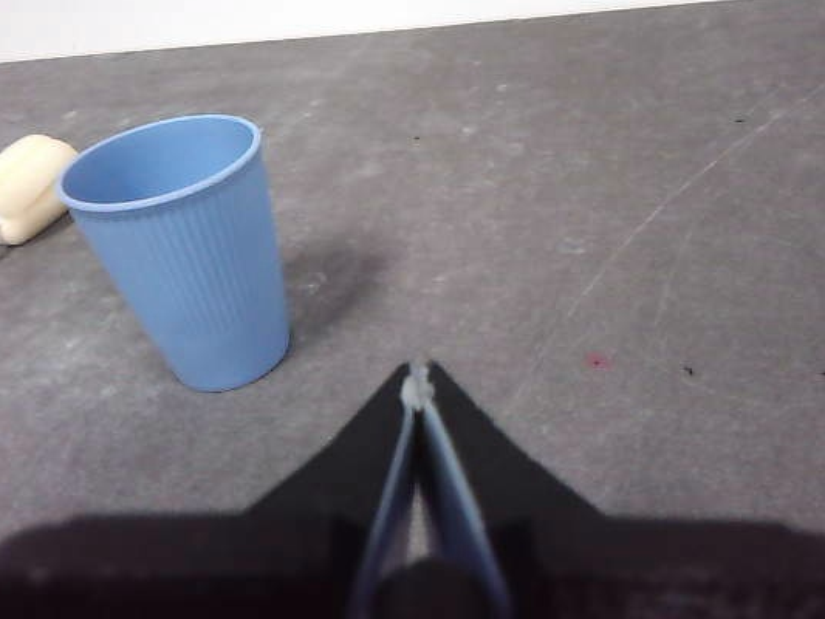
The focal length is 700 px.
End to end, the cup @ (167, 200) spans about 12cm.
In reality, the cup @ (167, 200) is 7cm wide.
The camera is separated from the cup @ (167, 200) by 25cm.
